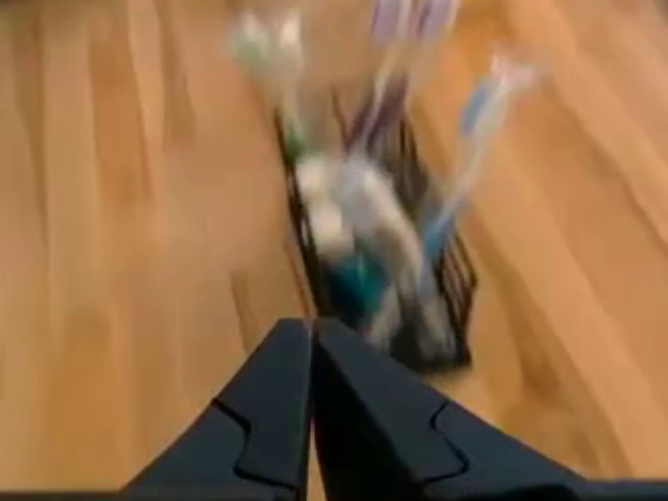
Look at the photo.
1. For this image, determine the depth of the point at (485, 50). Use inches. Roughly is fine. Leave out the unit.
22
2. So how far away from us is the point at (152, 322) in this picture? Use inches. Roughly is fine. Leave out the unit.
18
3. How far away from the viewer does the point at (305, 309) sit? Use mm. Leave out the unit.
445
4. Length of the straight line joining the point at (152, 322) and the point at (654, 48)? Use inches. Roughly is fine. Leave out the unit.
17
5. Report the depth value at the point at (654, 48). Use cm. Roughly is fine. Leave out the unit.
54
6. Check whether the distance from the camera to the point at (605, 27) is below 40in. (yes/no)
yes
